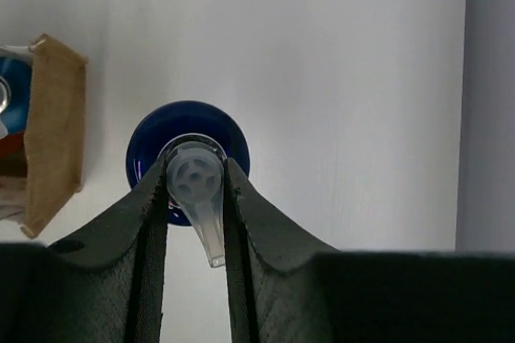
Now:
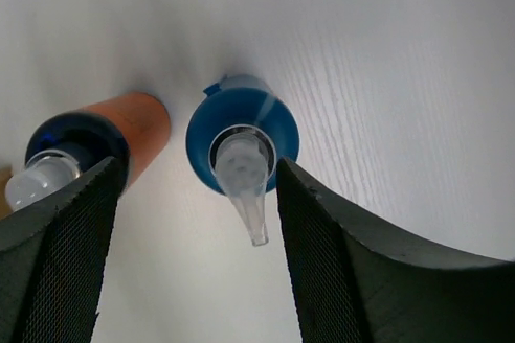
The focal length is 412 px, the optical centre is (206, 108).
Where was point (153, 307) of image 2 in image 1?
hidden
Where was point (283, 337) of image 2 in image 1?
hidden
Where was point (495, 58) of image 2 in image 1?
[437, 96]
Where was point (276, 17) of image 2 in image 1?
[319, 22]
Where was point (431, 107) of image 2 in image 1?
[394, 114]
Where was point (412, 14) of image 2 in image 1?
[399, 52]
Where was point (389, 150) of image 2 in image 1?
[363, 134]
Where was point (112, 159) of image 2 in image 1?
on the gripper
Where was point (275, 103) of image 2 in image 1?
moved
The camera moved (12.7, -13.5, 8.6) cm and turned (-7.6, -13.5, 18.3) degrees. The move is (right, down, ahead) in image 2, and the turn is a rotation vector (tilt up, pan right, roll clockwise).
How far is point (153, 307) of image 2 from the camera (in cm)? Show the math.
Same point in image 1: hidden, so can't triangulate
Depth ≈ 35.7 cm
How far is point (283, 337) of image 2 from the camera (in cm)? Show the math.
Same point in image 1: hidden, so can't triangulate
Depth ≈ 35.0 cm
